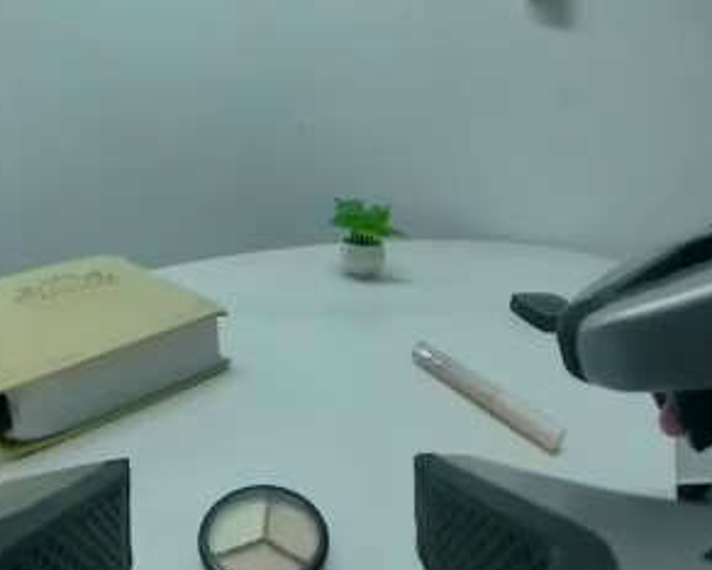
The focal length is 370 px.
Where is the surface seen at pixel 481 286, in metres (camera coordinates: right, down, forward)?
(0.174, 0.002, 0.514)

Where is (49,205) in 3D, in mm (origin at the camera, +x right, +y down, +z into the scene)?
(-1041, -279, 974)

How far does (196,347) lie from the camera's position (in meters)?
0.23

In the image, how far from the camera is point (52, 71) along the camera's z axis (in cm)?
82.2

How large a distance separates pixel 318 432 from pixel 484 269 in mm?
459

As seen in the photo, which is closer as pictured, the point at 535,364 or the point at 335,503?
the point at 335,503

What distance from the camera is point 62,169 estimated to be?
3.039 feet

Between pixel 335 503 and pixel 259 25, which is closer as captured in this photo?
pixel 335 503

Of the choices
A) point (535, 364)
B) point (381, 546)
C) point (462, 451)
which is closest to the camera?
point (381, 546)

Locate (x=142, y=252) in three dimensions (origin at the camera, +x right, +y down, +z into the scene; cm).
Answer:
(-63.8, -10.0, 98.0)

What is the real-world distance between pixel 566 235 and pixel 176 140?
1.00m

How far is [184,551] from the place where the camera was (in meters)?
0.12

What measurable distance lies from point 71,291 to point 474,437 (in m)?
0.33

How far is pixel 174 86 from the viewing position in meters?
0.82

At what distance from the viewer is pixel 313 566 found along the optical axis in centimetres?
11.4

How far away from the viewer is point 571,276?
0.60 m

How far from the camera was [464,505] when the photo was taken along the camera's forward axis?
7.4cm

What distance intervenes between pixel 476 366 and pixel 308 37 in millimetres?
807

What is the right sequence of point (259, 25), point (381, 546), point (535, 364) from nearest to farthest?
point (381, 546) → point (535, 364) → point (259, 25)

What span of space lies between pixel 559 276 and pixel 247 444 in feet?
1.87

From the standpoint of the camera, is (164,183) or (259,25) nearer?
(259,25)

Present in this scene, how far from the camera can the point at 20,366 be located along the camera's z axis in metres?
0.15

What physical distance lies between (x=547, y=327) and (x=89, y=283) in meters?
0.45
